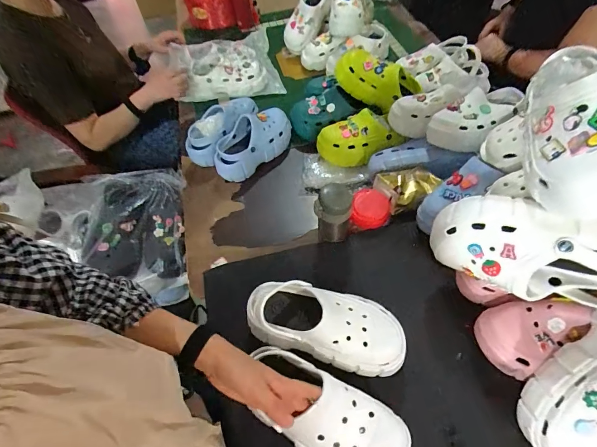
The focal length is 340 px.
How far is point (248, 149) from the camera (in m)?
0.900
